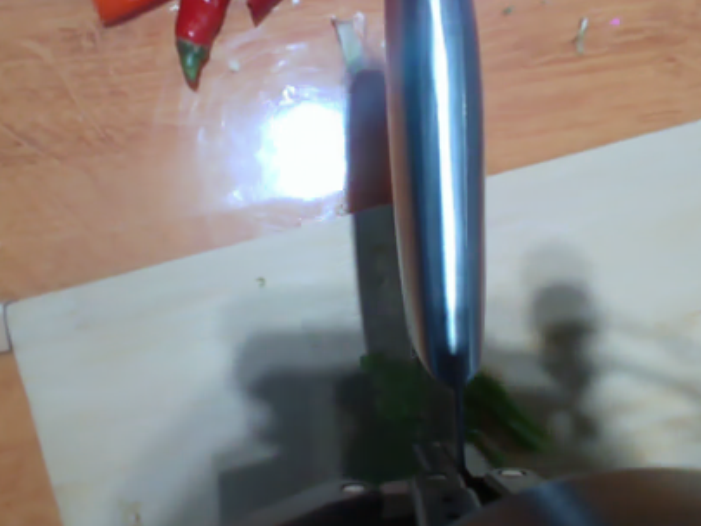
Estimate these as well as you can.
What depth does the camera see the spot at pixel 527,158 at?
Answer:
Approximately 332 millimetres.
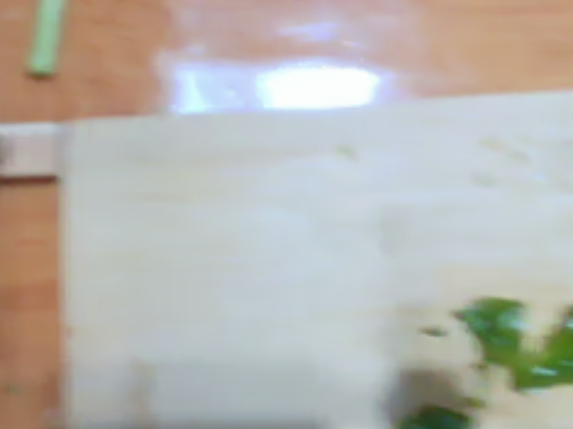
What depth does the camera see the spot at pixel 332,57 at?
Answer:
Approximately 406 millimetres.
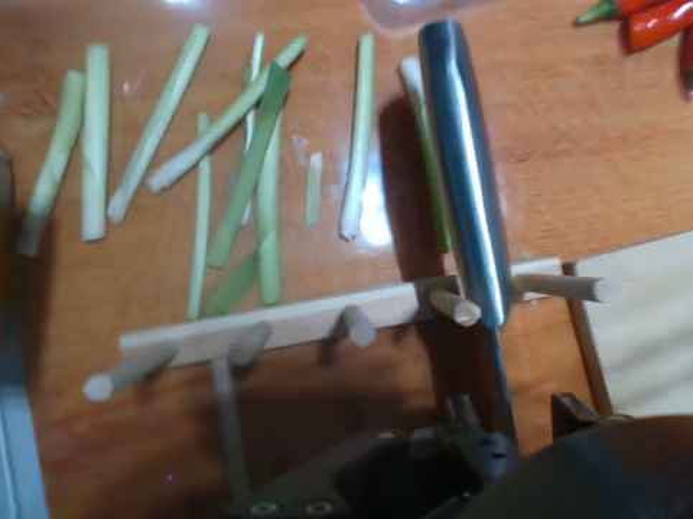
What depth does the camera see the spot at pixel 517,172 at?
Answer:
Approximately 334 millimetres.
